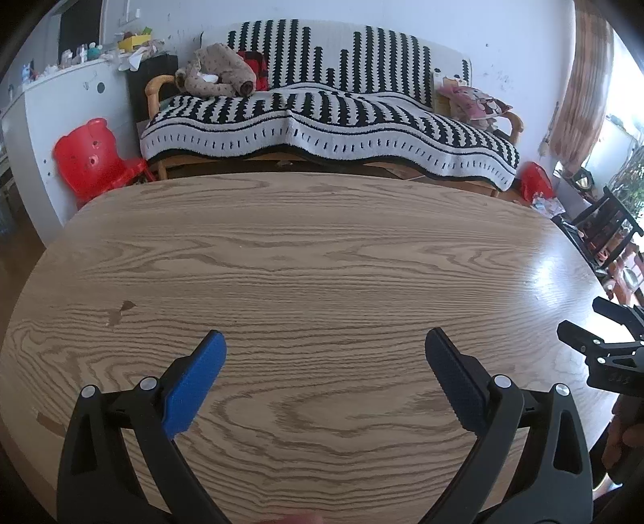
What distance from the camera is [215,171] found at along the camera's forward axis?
2.891 feet

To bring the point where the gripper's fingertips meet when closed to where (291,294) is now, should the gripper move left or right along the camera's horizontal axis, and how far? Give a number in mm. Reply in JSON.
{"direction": "left", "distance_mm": 30}

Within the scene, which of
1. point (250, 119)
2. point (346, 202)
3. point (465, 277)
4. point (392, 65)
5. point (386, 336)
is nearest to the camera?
point (386, 336)

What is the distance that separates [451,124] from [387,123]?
31.1 cm

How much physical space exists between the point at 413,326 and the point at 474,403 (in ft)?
0.55

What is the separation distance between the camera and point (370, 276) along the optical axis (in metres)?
0.26

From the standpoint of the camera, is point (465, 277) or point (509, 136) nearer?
point (465, 277)

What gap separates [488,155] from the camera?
0.81 m

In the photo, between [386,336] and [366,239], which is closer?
[386,336]

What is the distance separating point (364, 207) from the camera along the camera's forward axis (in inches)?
13.89

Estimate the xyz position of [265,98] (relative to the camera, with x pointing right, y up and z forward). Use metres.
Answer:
(-0.217, 0.608, 0.766)

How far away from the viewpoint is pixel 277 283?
245 mm

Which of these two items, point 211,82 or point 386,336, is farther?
point 211,82

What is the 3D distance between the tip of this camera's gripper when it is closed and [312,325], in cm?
8.9

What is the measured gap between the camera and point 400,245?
0.992 feet

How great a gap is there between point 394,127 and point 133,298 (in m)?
0.89

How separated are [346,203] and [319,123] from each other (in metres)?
0.55

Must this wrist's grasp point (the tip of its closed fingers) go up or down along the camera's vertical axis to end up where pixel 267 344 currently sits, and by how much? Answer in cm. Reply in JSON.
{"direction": "down", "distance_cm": 3.6}

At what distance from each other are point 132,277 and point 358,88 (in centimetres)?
129.8

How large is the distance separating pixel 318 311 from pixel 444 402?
0.14 metres

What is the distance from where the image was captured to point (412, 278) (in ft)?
0.87

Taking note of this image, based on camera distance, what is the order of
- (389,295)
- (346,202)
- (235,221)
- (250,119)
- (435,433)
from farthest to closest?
1. (250,119)
2. (346,202)
3. (235,221)
4. (389,295)
5. (435,433)

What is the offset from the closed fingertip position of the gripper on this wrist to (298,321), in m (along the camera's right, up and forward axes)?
(-0.022, -0.019, 0.088)

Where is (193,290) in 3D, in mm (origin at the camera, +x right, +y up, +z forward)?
(-132, -29, 228)

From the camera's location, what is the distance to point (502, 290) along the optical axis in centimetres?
26.4

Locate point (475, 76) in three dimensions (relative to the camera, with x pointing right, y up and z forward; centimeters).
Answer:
(101.9, 122.8, 105.9)

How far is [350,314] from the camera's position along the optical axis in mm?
227
